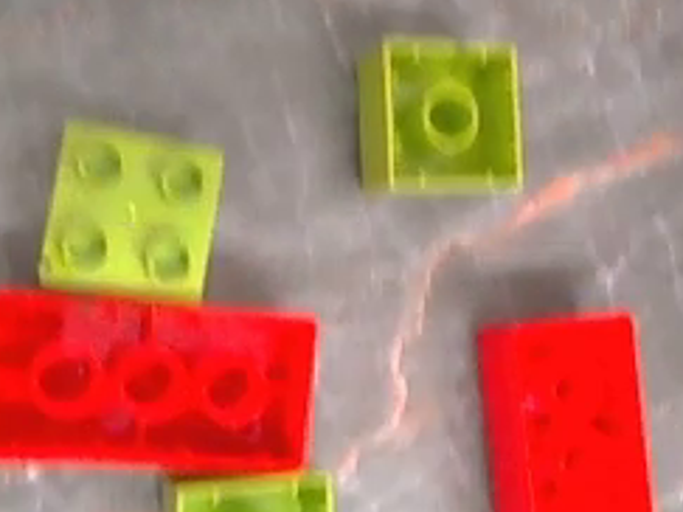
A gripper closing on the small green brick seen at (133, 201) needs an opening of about 3.2 cm.
